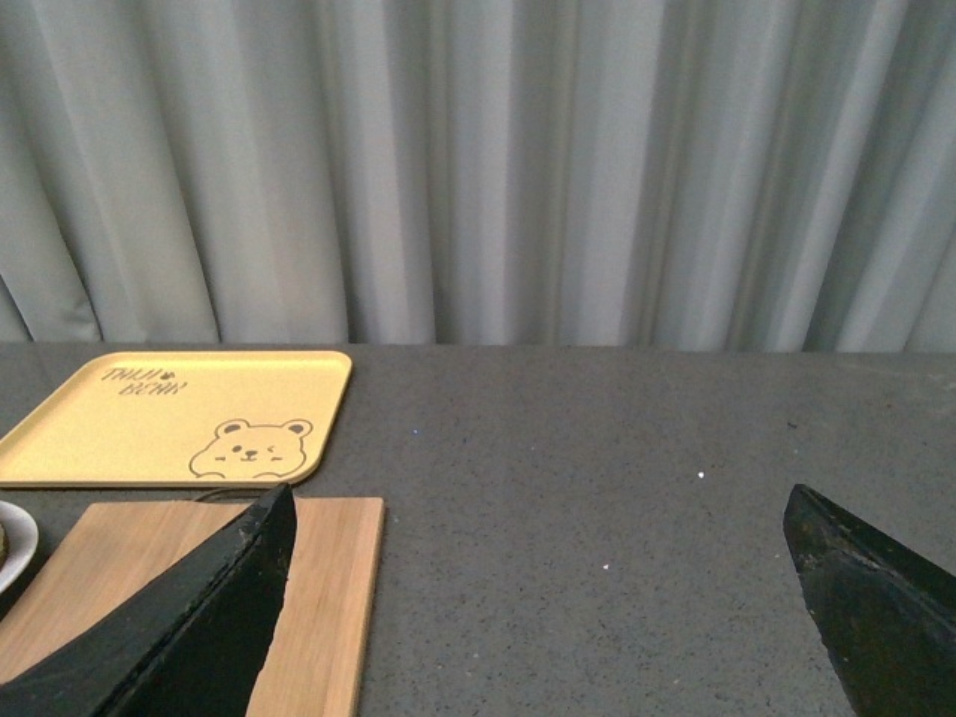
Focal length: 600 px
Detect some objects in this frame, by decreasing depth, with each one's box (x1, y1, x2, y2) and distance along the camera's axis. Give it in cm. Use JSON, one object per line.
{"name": "gray curtain", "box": [0, 0, 956, 351], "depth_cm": 66.2}
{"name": "yellow tray", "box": [0, 351, 351, 488], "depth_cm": 61.1}
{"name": "white plate", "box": [0, 502, 39, 593], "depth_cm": 45.5}
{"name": "wooden cutting board", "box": [0, 499, 384, 717], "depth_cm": 35.8}

